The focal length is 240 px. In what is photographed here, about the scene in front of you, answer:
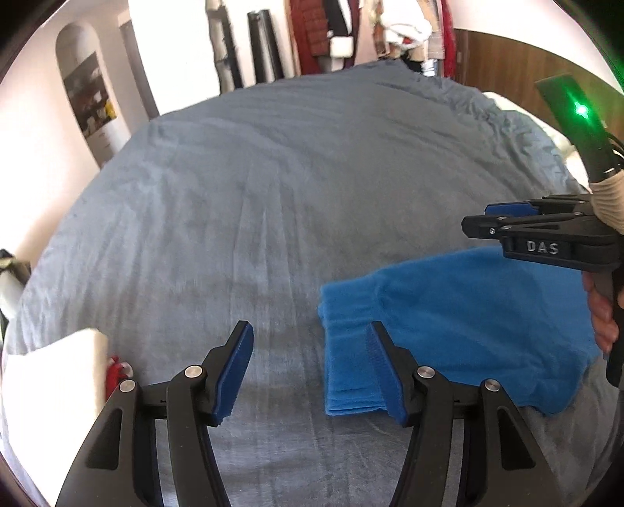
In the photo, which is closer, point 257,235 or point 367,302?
point 367,302

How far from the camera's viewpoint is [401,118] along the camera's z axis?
51.3cm

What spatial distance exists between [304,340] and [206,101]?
4.176 ft

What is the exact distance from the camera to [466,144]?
420 mm

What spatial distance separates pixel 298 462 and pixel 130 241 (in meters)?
0.40

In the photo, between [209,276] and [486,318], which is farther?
[209,276]

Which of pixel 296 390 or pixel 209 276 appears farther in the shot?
pixel 209 276

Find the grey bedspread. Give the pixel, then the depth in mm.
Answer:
(272, 194), 342 mm

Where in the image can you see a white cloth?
(51,374)

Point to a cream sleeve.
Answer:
(608,203)

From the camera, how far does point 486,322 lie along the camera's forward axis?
179 mm

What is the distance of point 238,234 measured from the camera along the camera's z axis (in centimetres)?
29.8

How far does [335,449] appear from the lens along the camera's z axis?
0.480 feet

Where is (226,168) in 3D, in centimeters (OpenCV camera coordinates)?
(-16.0, -18.6, 41.5)

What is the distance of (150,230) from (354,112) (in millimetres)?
572

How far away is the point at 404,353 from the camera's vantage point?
0.280ft

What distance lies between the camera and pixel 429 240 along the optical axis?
261 millimetres

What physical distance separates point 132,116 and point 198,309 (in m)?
3.76

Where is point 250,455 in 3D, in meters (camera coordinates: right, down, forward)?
(-0.049, 0.157, 0.147)

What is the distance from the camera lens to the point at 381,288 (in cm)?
19.6
